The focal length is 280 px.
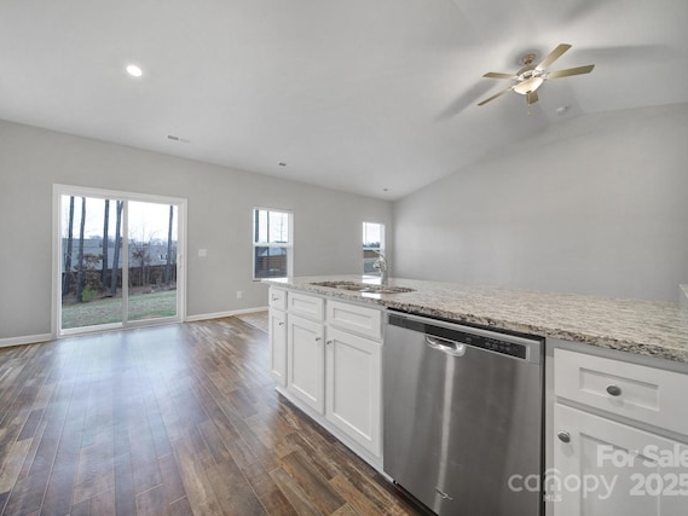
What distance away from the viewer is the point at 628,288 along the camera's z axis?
430cm

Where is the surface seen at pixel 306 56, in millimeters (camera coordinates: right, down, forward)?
(-366, -1923, 2646)

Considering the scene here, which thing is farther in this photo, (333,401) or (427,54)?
(427,54)

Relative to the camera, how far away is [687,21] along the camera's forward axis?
2.46 m

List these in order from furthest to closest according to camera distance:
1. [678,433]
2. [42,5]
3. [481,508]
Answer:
[42,5]
[481,508]
[678,433]

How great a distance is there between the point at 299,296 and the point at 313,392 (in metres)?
0.62

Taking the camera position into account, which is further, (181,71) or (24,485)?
(181,71)

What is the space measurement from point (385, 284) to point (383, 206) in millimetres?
5782

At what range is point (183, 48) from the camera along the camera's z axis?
2.42 metres

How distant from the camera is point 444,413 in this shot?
1.12 m

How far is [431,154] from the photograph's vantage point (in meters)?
5.18

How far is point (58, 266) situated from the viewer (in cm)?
347

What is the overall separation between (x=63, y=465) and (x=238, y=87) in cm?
330

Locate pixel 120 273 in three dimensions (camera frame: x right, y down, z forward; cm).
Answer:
(-325, 23, 393)

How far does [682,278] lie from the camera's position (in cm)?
397

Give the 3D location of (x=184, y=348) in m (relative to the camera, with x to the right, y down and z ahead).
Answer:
(-1.85, 1.05, 3.16)

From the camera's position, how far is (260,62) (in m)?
2.65

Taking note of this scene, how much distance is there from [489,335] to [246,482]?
1.34 meters

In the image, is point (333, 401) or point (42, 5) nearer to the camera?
point (333, 401)

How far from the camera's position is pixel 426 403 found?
1.18m

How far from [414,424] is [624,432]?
689mm

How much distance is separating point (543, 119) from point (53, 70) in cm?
619

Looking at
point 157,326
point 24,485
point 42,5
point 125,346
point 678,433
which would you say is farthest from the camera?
point 157,326
